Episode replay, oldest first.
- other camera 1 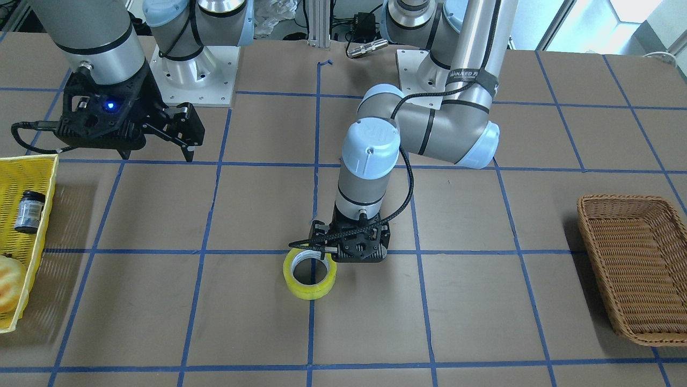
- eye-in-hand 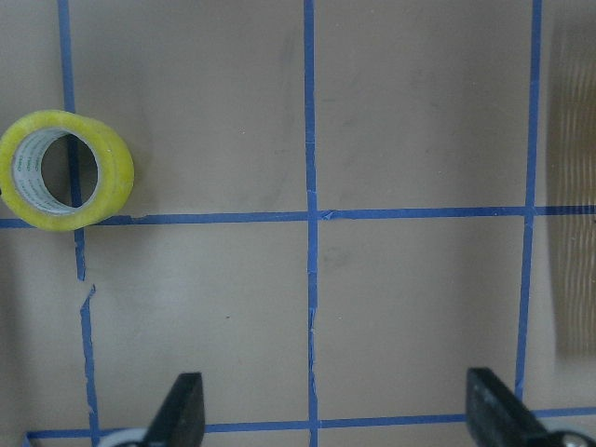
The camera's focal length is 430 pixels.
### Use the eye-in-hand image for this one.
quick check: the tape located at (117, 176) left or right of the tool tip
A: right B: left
B

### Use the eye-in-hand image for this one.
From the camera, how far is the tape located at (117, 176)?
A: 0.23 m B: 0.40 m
B

